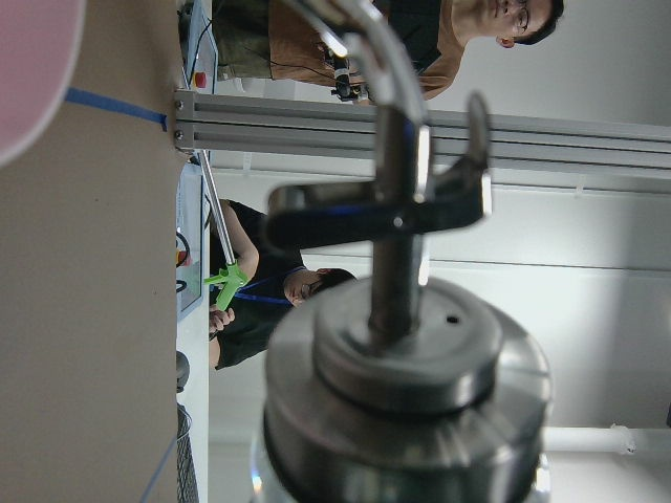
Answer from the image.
[request] Depth-wise, the surface at x=111, y=375 or the metal spout located at x=390, y=178: which comes first?
[reply] metal spout located at x=390, y=178
[request] Depth-wise, the surface at x=344, y=390 or the surface at x=262, y=71: which comes first?
[reply] surface at x=344, y=390
[request] Depth-wise, the surface at x=418, y=428 or the surface at x=95, y=64: which comes first?
[reply] surface at x=418, y=428
[request] How far does the camera sit from the surface at x=454, y=429? I need it in mm. Number only.
[reply] 139
[request] In three-dimensional space, how far apart are the metal spout located at x=390, y=178 and the surface at x=262, y=71? I need it in mm. Number only.
[reply] 1540
[request] What's the camera depth reading for the surface at x=403, y=410? I need it in mm. Number only.
[reply] 139
